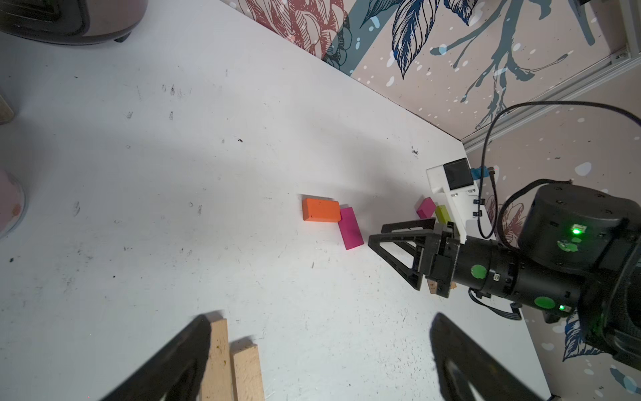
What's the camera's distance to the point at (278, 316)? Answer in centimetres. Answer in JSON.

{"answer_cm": 26.4}

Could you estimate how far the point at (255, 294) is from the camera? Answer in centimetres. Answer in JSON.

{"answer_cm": 25.9}

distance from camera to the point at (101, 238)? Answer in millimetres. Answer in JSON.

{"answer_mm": 203}

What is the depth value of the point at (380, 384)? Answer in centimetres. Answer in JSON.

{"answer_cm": 30.6}

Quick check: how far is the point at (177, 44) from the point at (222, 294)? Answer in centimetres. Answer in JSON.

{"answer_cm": 32.2}

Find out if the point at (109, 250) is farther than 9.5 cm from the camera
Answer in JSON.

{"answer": true}

